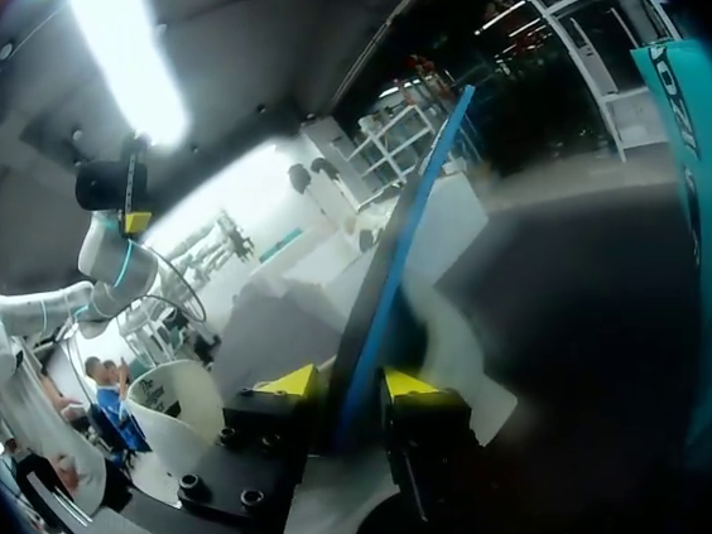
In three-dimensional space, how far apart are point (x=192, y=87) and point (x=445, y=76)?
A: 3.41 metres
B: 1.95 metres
A

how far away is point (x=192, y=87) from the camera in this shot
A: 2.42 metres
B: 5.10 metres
A

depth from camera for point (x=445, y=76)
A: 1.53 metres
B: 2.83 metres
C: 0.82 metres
B

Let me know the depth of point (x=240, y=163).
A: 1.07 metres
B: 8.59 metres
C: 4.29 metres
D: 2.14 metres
C

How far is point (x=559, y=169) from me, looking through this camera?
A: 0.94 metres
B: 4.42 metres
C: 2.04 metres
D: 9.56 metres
C

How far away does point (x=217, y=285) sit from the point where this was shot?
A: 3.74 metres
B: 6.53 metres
A

